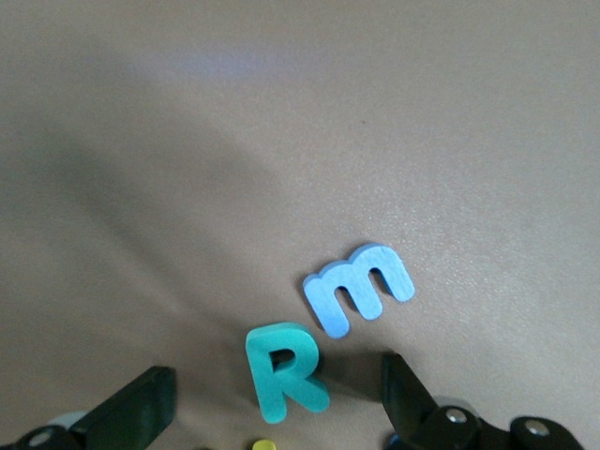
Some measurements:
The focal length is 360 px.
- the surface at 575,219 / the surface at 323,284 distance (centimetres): 10.6
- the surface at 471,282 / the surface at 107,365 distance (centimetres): 14.4
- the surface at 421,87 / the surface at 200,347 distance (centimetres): 13.0
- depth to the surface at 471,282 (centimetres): 14.4
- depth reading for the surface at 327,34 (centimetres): 13.4
